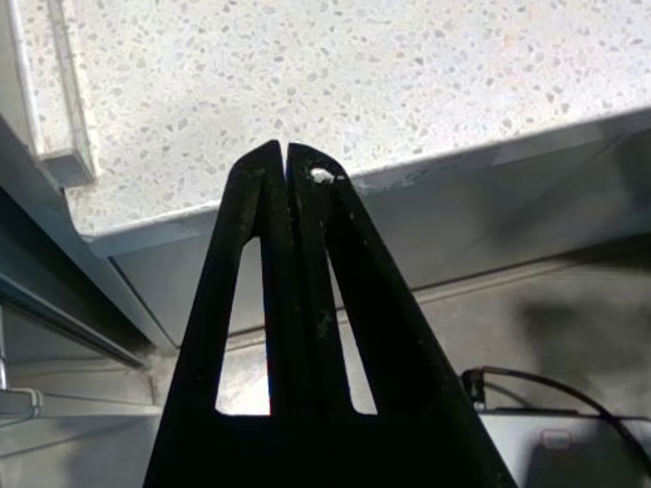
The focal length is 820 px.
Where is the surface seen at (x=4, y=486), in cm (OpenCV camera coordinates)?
(-45.5, 34.5, 112.8)

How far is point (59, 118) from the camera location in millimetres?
299

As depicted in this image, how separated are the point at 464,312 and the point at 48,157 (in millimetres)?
1032

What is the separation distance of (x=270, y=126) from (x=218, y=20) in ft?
0.178

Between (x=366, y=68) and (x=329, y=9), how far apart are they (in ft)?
0.106

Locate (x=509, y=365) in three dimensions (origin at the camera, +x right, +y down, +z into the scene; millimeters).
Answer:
(271, 179, 1261)

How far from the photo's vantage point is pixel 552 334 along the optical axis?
127.5 cm

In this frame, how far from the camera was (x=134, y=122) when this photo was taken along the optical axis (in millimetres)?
340

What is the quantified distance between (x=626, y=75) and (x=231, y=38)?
0.570 ft

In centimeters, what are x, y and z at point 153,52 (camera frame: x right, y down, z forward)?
(-7.5, -8.4, 34.8)

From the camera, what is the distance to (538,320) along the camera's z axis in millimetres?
1278

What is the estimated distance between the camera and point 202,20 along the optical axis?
0.353 m

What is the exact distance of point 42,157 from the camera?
0.965 ft

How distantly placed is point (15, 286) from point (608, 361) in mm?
1072

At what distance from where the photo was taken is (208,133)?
34.3cm

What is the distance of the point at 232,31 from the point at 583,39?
0.155m

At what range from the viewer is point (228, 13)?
1.165ft

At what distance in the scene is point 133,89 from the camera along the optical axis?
343mm
